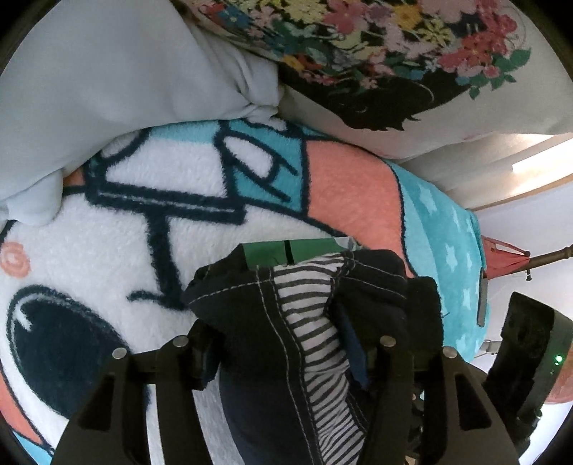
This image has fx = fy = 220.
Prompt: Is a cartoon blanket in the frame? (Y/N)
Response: Y

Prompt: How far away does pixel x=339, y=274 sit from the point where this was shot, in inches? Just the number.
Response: 4.3

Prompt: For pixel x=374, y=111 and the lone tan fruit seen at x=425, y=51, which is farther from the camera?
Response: Can't see any lone tan fruit

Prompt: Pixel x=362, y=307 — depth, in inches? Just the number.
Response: 4.0

